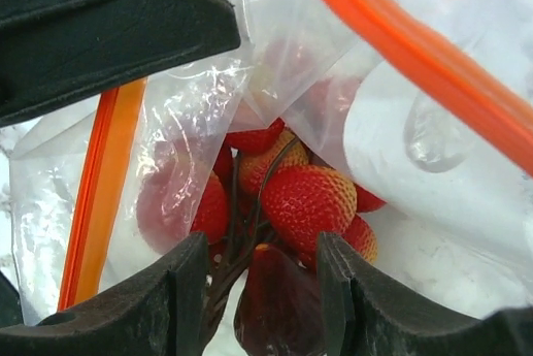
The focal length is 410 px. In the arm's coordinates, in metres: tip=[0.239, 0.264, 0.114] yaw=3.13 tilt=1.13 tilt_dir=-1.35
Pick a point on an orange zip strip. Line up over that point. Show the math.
Orange zip strip: at (117, 117)
Going straight down, the gripper lands at: (302, 244)
Gap right in the image ≈ -0.030 m
Gap up in the image ≈ 0.037 m
Image right, in the arm's axes = (cos(yaw), sin(yaw)) = (cos(3.13), sin(3.13)) = (-1.000, 0.012)
Image up, in the arm's axes = (-sin(yaw), cos(yaw)) = (-0.012, -1.000)
Move = gap right × image right + gap up × image up = -0.030 × (-1.000, 0.012) + 0.037 × (-0.012, -1.000) = (0.030, -0.037) m
Target = tip + move = (0.239, 0.264) + (0.030, -0.037) = (0.269, 0.227) m
Distance to move = √(0.030² + (-0.037)²) = 0.048 m
Lined up before the move (within 0.02 m)? 0.048 ≥ 0.02, so no
